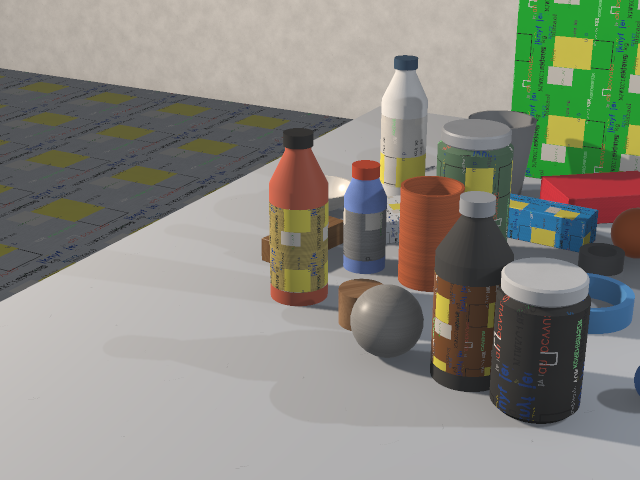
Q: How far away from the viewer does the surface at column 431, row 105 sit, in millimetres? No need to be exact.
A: ~3865 mm
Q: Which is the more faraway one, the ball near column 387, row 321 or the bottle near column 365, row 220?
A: the bottle
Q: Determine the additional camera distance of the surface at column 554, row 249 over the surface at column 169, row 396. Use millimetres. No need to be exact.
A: ~306 mm
